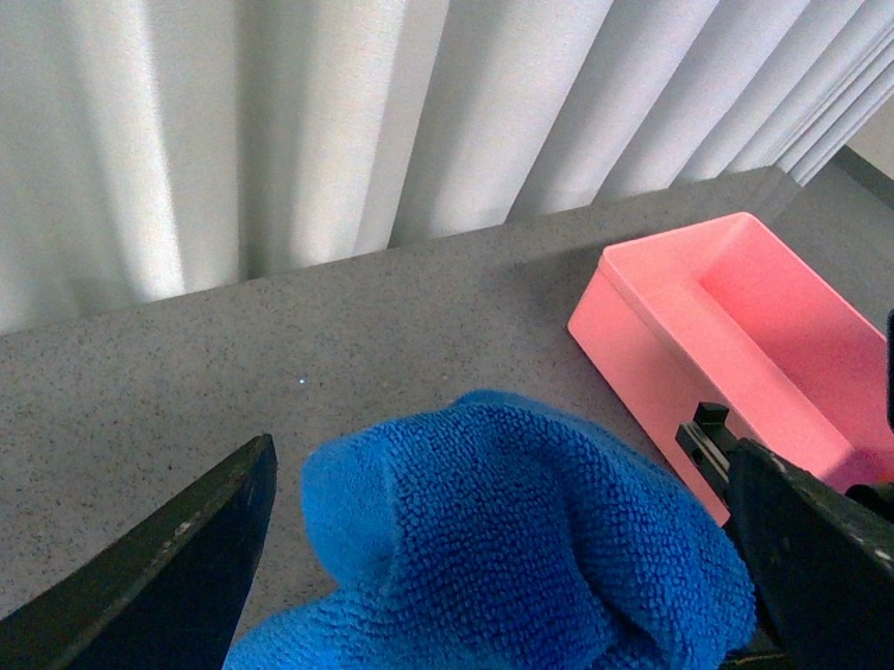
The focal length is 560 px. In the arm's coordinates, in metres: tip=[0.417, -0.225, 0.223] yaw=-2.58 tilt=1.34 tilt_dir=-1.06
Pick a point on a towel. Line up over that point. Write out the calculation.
Towel: at (489, 531)
Where the gripper would land: (478, 491)
Error right in the image ≈ 0.001 m
Error up in the image ≈ -0.009 m
Image right, in the arm's axes = (cos(yaw), sin(yaw)) = (cos(-2.58), sin(-2.58)) = (-0.846, -0.533)
Image up, in the arm's axes = (-sin(yaw), cos(yaw)) = (0.533, -0.846)
Move = error right × image right + error up × image up = 0.001 × (-0.846, -0.533) + (-0.009) × (0.533, -0.846) = (-0.006, 0.007) m
Goal = tip + move = (0.417, -0.225) + (-0.006, 0.007) = (0.411, -0.218) m
Length of the move = √((-0.006)² + 0.007²) = 0.009 m
Lined up to begin with (within 0.02 m)? 0.009 < 0.02, so yes
